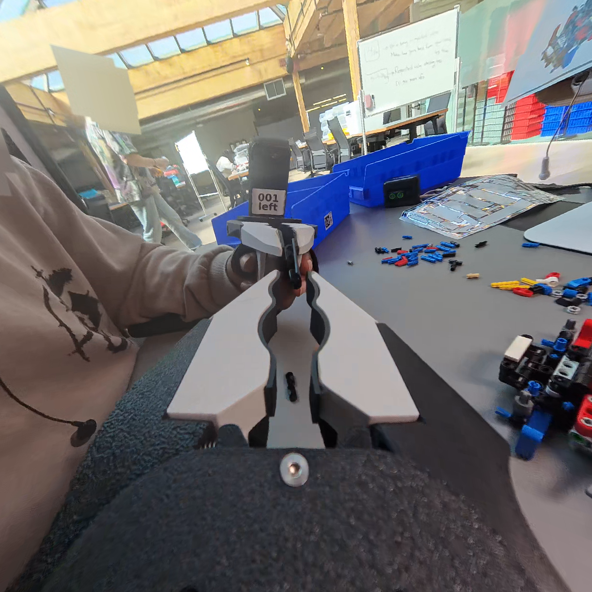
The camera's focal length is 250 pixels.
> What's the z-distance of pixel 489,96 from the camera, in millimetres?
4048 mm.
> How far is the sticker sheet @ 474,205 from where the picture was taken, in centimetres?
43.7 cm.
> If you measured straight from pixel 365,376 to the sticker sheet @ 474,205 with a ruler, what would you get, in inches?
19.8 in.
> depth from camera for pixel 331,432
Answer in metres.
0.186 m.
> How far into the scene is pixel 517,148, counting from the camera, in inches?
140.1 in.
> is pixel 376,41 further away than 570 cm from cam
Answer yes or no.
No.
